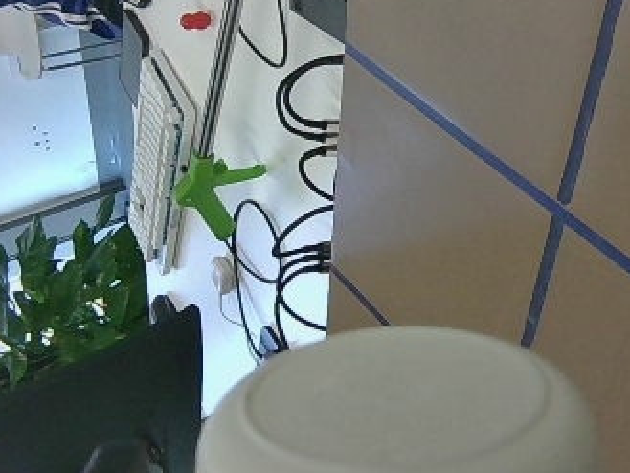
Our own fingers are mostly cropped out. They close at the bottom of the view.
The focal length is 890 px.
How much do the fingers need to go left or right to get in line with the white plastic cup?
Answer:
Left by 0.4 centimeters
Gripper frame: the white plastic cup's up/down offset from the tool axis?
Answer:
Up by 2.0 centimeters
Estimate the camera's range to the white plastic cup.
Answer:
11.6 centimeters
